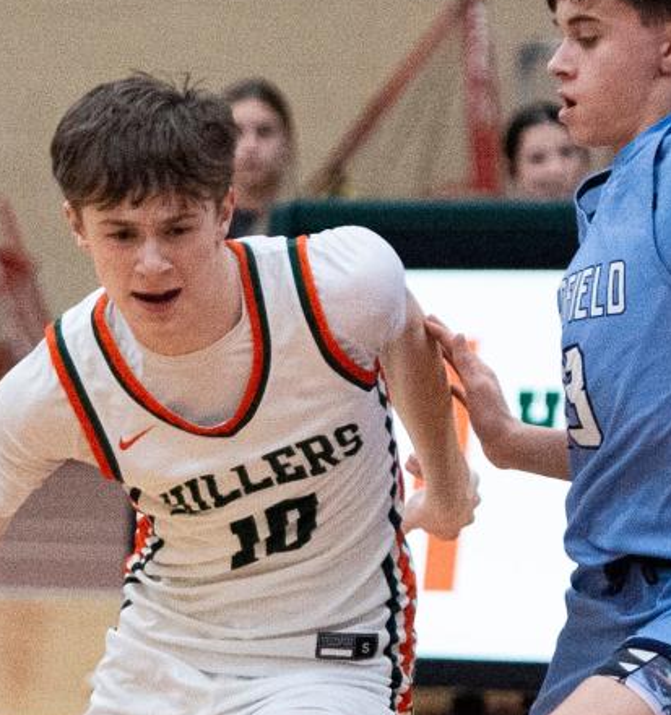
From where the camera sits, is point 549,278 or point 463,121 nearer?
point 549,278

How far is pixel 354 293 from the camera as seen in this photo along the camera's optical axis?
8828 mm

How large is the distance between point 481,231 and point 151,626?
29.8 ft

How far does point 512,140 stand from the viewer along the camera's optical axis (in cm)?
1981

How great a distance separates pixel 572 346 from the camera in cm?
861

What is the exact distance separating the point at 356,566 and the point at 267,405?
301mm

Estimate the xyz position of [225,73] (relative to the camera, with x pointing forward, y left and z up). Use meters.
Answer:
(37.23, 0.61, 1.57)

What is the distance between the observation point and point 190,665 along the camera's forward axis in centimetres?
880

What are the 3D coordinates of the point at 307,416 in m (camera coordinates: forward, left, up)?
(8.77, 0.04, -0.08)

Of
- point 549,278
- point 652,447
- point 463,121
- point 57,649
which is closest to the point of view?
point 652,447

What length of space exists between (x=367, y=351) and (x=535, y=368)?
891 centimetres

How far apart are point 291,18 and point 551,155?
58.0 feet

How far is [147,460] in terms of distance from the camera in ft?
28.8

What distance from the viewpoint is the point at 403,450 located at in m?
17.4

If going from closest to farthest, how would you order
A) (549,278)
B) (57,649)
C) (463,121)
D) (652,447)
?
(652,447) → (549,278) → (57,649) → (463,121)

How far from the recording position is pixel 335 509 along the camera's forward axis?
29.1 ft

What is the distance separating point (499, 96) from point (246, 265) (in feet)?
87.1

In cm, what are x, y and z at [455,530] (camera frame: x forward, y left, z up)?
(932, -17, -24)

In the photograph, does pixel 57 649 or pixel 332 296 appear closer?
pixel 332 296

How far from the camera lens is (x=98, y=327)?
28.9 ft

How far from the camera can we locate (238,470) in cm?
873

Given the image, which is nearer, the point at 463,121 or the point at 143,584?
the point at 143,584

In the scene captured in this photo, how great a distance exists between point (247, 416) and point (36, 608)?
1545cm
